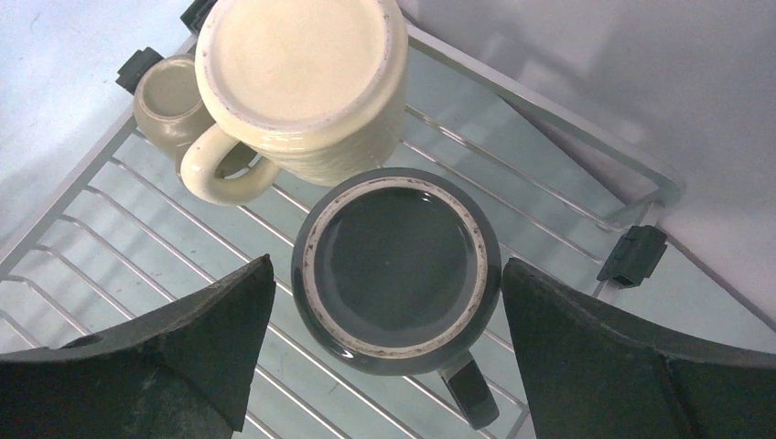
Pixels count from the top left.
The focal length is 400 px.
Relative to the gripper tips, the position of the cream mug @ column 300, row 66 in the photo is higher.
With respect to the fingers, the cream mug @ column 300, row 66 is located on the left.
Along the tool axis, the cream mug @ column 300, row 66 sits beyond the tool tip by 85 mm.
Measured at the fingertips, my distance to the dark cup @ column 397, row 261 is 11 mm.
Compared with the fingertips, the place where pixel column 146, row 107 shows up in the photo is higher.
